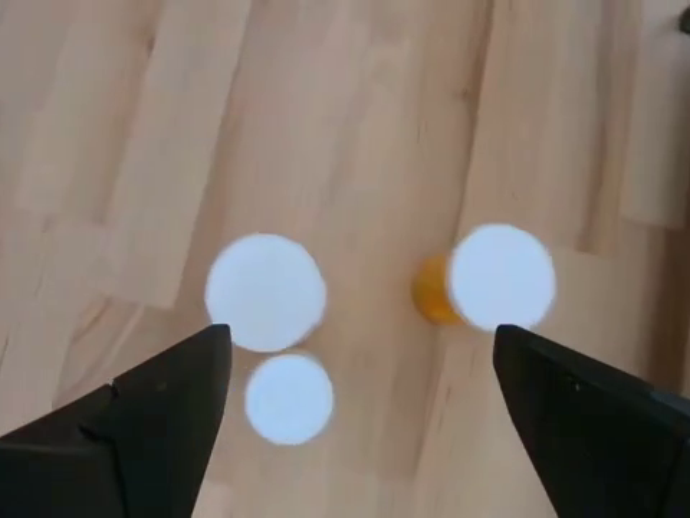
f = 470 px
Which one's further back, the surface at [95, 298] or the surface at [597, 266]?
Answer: surface at [597, 266]
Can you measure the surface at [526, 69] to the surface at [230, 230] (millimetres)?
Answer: 201
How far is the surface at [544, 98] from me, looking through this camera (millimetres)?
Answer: 283
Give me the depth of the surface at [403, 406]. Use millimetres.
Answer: 251
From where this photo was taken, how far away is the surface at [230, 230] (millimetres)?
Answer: 246
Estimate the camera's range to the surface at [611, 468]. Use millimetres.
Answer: 72
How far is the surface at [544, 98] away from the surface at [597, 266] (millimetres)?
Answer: 105
